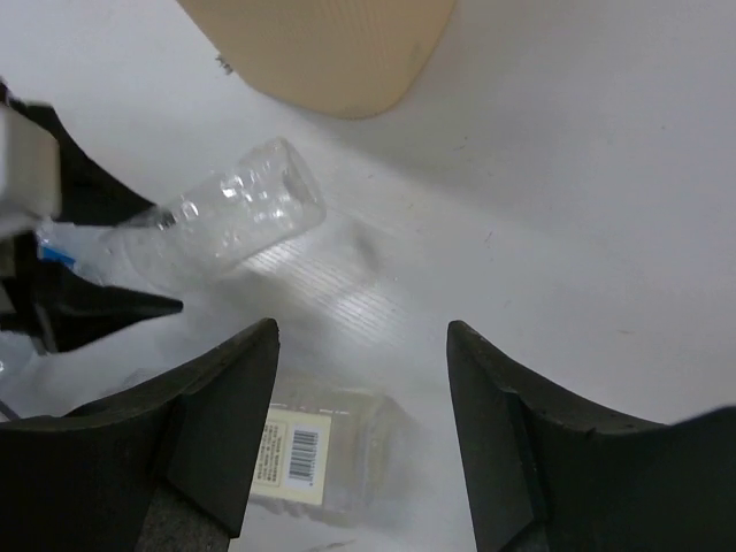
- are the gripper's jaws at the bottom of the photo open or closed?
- the gripper is open, with a wide gap between its two jaws.
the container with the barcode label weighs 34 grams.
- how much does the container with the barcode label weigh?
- 34 grams
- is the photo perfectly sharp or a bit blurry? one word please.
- blurry
- Taking depth into account, what's the distance between the cream-labelled bottle at x=305, y=455 and the spot at x=575, y=230?
- 0.259 m.
- Work out whether the cream-labelled bottle at x=305, y=455 or the spot at x=575, y=230 is the more distant one.
- The spot at x=575, y=230.
- Need the farther of the spot at x=645, y=144 and the spot at x=104, y=106 from the camera.
- The spot at x=104, y=106.
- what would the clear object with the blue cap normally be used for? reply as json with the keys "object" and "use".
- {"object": "clear plastic bottle", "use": "holding drinks or other liquids"}
